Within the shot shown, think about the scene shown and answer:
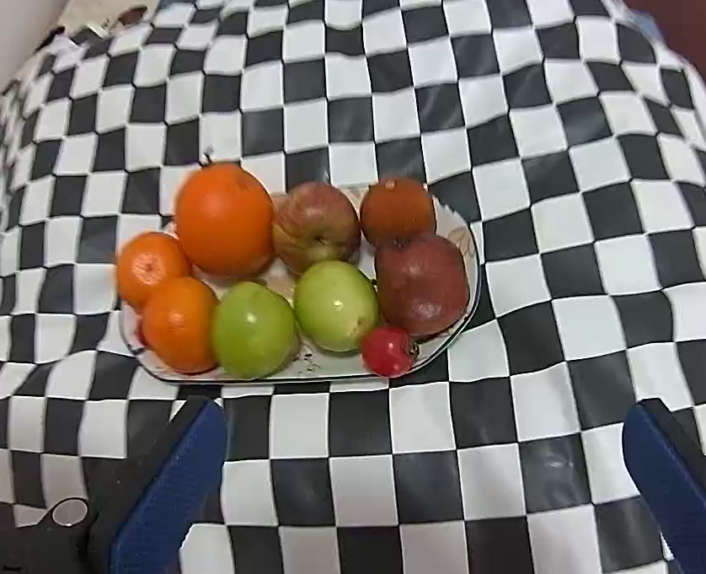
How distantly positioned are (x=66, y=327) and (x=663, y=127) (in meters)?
0.535

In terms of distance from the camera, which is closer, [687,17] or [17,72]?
[17,72]

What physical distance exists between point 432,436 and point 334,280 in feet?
0.378

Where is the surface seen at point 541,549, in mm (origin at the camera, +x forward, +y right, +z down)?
(263, 105, 156)

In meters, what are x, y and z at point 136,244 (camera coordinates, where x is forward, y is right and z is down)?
(0.377, -0.168, -0.030)

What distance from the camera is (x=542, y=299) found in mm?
326

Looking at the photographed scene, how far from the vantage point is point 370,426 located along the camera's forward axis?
0.320 meters

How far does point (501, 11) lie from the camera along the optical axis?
0.410 meters

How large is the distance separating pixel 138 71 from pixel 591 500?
52.4 cm

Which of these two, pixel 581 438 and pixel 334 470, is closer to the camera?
pixel 581 438

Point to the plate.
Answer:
(465, 314)

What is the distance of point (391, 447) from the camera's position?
311mm

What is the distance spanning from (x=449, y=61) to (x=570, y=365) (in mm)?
280

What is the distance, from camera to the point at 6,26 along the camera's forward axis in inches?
43.89

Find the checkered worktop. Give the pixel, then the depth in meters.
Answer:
(511, 108), 0.395 meters

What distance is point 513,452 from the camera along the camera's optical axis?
29.0cm

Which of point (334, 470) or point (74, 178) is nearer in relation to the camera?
point (334, 470)

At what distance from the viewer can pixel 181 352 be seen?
1.099 feet

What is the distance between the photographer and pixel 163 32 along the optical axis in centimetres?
47.6
